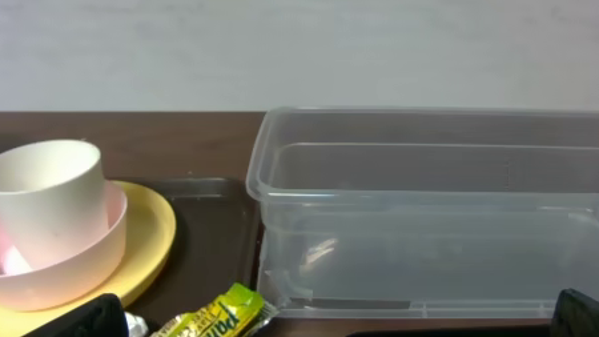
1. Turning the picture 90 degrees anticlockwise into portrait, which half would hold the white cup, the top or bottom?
Bottom.
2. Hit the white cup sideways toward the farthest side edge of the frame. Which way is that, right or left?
Right.
